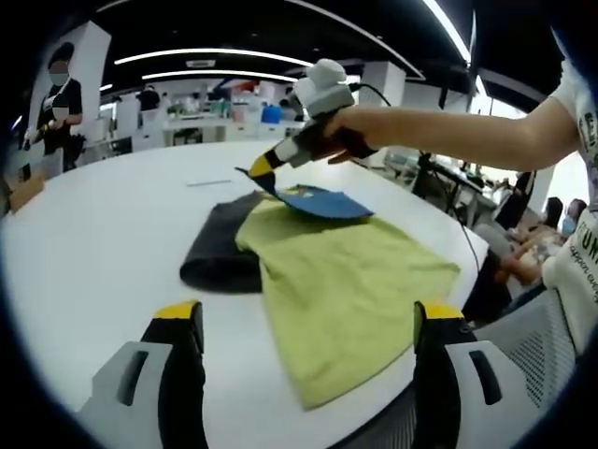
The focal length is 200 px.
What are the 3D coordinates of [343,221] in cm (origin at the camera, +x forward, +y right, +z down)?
(41.6, 7.6, 0.0)

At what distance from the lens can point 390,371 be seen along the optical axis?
0.518ft

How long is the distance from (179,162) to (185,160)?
2.7 centimetres

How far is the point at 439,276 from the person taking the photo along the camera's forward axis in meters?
0.297

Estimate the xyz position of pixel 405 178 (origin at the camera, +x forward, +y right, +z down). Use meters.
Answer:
(2.521, 1.377, -0.610)

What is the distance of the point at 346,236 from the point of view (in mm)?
369

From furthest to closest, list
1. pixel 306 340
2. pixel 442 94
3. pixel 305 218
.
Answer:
1. pixel 442 94
2. pixel 305 218
3. pixel 306 340

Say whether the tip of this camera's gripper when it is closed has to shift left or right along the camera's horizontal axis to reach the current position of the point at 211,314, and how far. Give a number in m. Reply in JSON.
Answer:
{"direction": "left", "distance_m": 0.112}

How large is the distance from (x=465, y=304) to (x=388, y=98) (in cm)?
427.0

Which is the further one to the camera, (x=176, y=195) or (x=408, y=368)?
(x=176, y=195)

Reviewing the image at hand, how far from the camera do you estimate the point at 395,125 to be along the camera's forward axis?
0.206 metres

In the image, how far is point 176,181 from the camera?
18.59 inches

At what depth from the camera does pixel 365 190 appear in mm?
619

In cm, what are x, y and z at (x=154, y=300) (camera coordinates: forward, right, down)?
(18.8, -20.2, 10.5)

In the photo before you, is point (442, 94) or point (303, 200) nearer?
point (303, 200)

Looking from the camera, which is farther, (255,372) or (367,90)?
(367,90)

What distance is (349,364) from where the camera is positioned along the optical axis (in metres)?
0.167

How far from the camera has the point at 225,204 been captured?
395mm

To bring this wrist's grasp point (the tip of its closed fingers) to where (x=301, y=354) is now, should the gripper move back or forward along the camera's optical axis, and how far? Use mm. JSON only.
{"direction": "forward", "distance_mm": 49}

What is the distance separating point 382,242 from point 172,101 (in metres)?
6.588

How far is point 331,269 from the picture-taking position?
28.7 cm

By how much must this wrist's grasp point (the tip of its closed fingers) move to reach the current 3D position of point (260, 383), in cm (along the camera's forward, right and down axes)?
(1.5, -4.3, 10.5)

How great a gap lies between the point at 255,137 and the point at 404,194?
2.089 metres

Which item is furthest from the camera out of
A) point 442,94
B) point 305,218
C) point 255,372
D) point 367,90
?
point 367,90

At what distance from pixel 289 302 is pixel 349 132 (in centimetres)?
23.2

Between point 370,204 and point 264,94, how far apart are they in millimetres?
6347

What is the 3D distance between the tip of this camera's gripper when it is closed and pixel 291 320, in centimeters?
10.7
